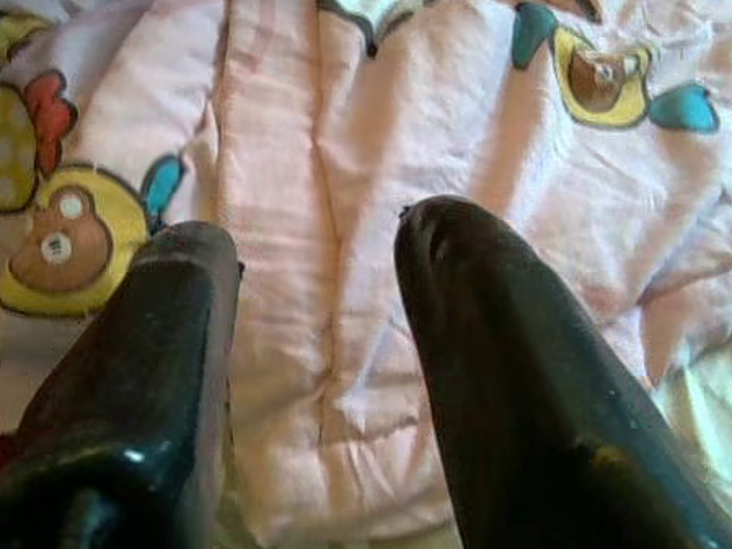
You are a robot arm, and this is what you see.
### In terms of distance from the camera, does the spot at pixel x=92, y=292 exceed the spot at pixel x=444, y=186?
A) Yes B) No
B

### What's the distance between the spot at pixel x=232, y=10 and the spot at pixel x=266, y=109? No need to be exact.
3 inches

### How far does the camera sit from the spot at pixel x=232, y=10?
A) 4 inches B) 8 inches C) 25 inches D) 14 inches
D

